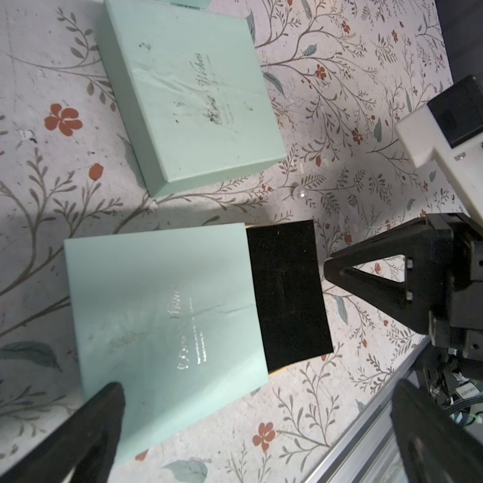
For a straight-on approach to the mint-green jewelry box at pixel (177, 54), shift the end effector forty-four millimetres left and one hundred seven millimetres up.
Relative to the camera, the mint-green jewelry box at pixel (177, 54) sits at a depth of one hundred fifty-two millimetres.
